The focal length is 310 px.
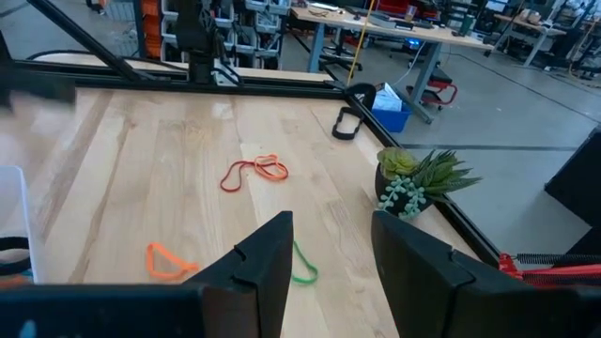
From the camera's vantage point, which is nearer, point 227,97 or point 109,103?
point 109,103

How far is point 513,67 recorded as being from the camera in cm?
516.5

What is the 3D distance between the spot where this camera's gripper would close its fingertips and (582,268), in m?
0.28

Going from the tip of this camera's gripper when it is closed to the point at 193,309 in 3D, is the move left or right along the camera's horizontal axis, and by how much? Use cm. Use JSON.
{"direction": "left", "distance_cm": 2.3}

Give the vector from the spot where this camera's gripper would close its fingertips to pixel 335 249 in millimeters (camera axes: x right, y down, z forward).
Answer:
(33, 82, 283)

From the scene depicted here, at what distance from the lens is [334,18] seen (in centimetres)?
222.4

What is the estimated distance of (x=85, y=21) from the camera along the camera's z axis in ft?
10.02

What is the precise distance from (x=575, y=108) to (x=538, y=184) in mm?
2667

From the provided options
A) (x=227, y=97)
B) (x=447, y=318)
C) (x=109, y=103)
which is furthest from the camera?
(x=227, y=97)

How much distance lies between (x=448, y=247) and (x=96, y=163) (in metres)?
0.49

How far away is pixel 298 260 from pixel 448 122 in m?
2.97

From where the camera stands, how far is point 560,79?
513.8cm

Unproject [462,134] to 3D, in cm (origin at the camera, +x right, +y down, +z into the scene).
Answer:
(146.0, -32.9, 275.6)

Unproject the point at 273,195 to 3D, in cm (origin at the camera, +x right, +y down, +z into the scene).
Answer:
(-4.2, 3.7, 45.4)

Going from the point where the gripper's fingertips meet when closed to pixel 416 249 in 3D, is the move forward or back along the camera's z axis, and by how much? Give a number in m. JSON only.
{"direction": "back", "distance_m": 0.035}

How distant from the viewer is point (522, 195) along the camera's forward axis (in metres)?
2.13

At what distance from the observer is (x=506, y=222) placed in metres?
1.87

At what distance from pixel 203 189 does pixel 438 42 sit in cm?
284.5

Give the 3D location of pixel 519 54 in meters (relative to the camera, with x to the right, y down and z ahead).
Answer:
(3.727, -1.985, 5.158)

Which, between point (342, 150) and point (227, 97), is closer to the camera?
point (342, 150)

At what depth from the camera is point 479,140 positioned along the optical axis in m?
2.73

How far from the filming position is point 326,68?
336.6cm

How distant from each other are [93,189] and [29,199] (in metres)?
0.07

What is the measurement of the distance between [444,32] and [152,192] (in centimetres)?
294.1

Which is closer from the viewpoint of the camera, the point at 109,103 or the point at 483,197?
the point at 109,103

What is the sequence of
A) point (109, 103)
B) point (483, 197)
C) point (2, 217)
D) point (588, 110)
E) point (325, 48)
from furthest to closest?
point (588, 110)
point (325, 48)
point (483, 197)
point (109, 103)
point (2, 217)

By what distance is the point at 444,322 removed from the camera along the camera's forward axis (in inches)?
2.44
